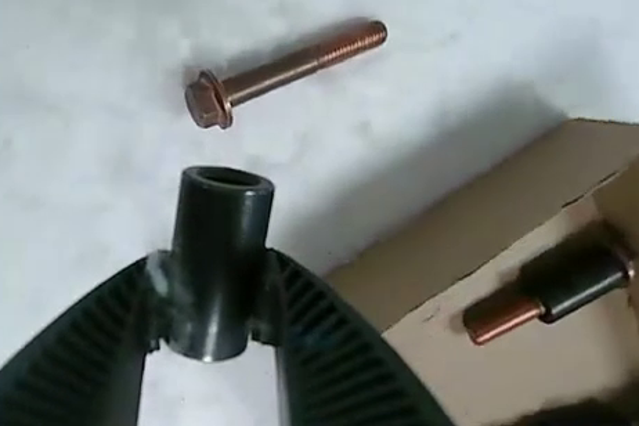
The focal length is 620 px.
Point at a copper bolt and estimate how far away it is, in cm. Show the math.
Pixel: (282, 75)
Endpoints: (187, 108), (378, 46)
Size in the image = √((378 − 187)² + (108 − 46)²) = 201 px
Real size ≈ 8.1 cm
Depth = focal length × real size / size in the image = 620 × 8.1 / 201 = 25.0 cm
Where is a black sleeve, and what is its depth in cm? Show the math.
Pixel: (224, 216)
Endpoints: (187, 356), (227, 168)
Size in the image = √((227 − 187)² + (356 − 168)²) = 192 px
Real size ≈ 4.1 cm
Depth = focal length × real size / size in the image = 620 × 4.1 / 192 = 13.2 cm
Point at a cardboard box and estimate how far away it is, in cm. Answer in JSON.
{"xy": [446, 235], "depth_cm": 25.8}
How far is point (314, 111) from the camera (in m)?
0.252
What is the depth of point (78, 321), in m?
0.111
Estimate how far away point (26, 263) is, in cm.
22.9
